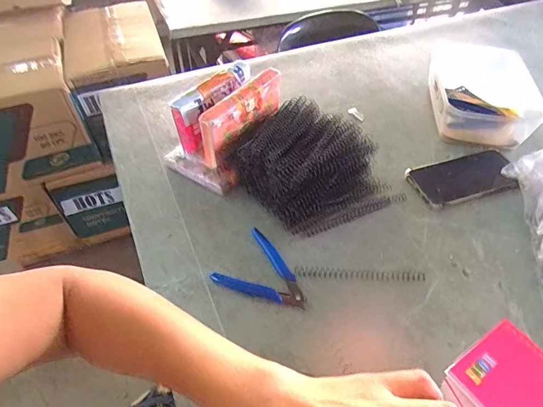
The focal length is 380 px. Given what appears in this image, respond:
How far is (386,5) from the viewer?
5.114ft

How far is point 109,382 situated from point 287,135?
1159 mm

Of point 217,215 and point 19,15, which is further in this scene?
point 19,15

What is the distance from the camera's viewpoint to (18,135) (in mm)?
1144

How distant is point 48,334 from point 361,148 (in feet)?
1.372

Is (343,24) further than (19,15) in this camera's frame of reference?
No

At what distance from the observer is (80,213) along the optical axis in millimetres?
1433

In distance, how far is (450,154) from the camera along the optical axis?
62.8 centimetres

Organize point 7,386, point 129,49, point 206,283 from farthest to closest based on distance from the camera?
point 129,49
point 7,386
point 206,283

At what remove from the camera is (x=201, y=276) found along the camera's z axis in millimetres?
473

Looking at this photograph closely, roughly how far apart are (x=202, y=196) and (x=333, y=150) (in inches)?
7.94

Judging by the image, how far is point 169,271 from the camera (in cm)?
48.8

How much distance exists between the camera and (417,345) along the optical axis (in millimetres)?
410

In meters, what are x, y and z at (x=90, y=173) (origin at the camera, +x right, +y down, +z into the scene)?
(-0.603, -0.101, 1.282)

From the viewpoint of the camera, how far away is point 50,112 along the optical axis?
1116mm

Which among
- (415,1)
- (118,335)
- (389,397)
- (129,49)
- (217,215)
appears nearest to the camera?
(389,397)

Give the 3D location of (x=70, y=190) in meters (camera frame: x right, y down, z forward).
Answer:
(-0.682, -0.044, 1.308)

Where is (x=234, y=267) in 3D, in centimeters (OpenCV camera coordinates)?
(-4.6, 8.0, 47.6)

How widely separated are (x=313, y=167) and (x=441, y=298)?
0.735ft

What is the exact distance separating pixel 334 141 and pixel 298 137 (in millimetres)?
52

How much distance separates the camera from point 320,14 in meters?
1.202

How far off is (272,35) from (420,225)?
3.964 ft

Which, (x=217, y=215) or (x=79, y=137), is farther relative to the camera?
(x=79, y=137)
